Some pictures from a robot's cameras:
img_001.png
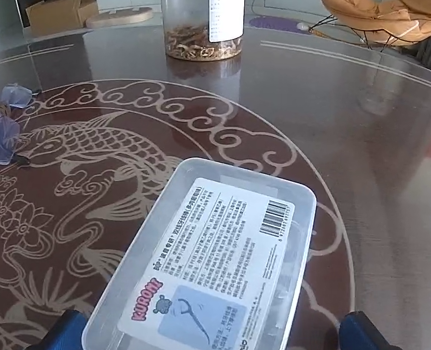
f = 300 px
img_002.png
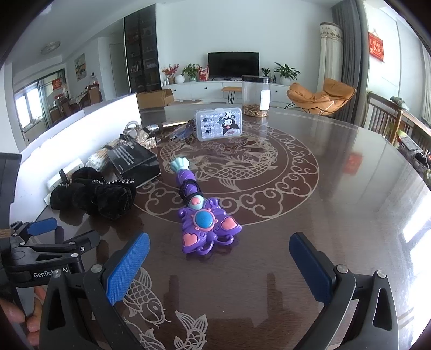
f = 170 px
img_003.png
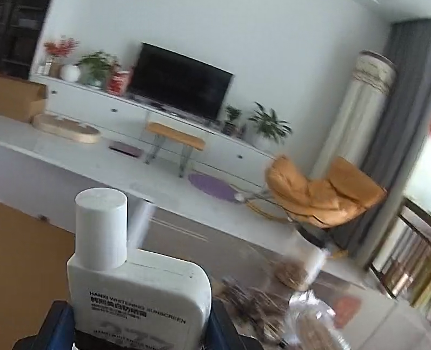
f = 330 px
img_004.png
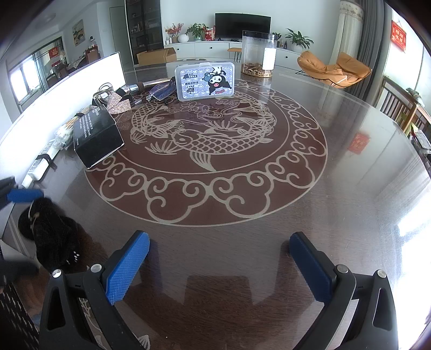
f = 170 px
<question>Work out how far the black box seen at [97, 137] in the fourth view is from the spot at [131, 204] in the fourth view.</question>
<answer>3.5 inches</answer>
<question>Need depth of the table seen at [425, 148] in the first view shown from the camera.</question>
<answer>7.8 inches</answer>
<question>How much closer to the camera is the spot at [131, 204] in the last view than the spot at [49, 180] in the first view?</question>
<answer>1.4 inches</answer>
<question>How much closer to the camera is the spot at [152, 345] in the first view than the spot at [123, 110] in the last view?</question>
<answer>6.2 inches</answer>
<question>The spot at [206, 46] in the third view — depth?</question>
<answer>119.5 inches</answer>
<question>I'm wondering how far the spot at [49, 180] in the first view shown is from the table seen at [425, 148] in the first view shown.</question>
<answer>10.8 inches</answer>
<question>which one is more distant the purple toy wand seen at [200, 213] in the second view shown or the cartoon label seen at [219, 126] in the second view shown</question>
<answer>the cartoon label</answer>
